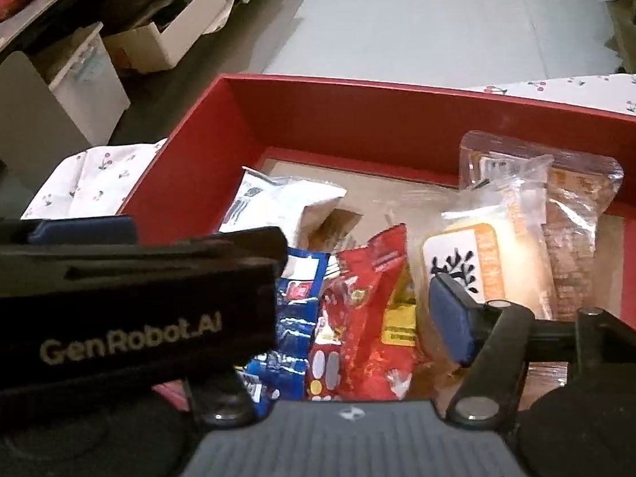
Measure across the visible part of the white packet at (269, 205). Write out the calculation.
Physical size ≈ 5.7 cm
Edges: (234, 198), (326, 218)
Size in the image = √((326 - 234)² + (218 - 198)²) = 94 px
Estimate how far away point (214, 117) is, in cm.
26.4
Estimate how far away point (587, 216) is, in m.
0.18
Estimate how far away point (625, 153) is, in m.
0.19
